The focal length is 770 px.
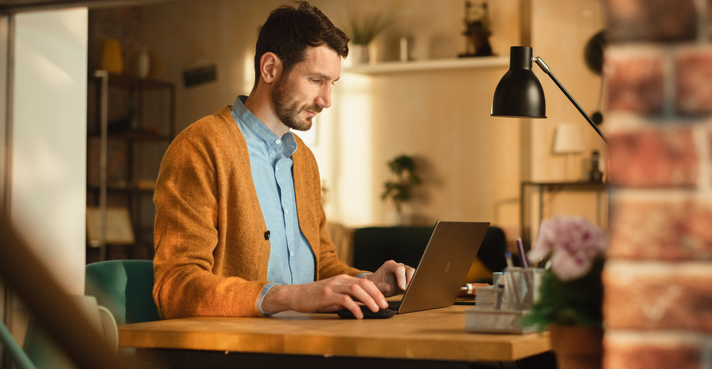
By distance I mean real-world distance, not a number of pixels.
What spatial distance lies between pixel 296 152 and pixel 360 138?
4.51 meters

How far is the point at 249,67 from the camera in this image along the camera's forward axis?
738cm

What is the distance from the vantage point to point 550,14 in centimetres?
602

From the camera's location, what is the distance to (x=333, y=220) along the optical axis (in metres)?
7.02

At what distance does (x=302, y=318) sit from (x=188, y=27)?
6.39 meters

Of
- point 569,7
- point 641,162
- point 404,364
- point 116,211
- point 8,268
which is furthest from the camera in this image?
point 116,211

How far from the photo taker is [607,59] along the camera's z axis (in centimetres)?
64

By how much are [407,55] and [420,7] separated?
466 millimetres

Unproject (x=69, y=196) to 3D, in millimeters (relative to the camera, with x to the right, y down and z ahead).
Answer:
(-589, 24, 1606)

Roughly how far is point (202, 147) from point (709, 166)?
1.56 metres

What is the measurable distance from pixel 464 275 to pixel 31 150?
1.10m

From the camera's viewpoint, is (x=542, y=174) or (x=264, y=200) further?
(x=542, y=174)

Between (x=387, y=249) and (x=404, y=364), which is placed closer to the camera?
(x=404, y=364)

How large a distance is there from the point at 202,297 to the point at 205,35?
242 inches

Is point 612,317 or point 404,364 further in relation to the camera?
point 404,364

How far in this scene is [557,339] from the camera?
3.31 ft

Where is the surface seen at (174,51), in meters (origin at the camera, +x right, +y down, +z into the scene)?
(-1.79, -1.31, 7.65)

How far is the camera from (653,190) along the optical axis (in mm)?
609

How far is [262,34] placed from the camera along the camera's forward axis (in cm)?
243

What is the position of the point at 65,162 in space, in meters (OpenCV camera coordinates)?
(-0.58, -0.04, 1.56)

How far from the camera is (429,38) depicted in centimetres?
668

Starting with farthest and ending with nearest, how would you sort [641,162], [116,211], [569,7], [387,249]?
[116,211], [569,7], [387,249], [641,162]

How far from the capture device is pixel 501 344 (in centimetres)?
124
